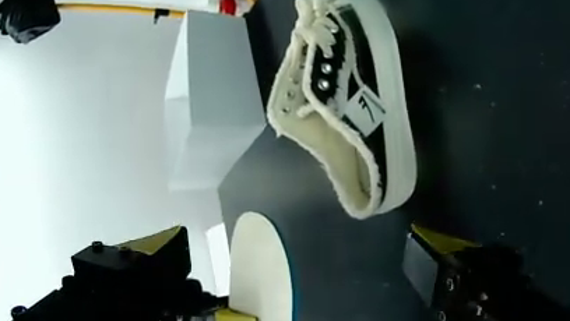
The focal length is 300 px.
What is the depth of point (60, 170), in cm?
125.0
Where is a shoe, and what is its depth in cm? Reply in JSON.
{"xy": [347, 96], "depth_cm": 25.3}
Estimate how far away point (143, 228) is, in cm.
139.9
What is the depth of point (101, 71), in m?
1.60
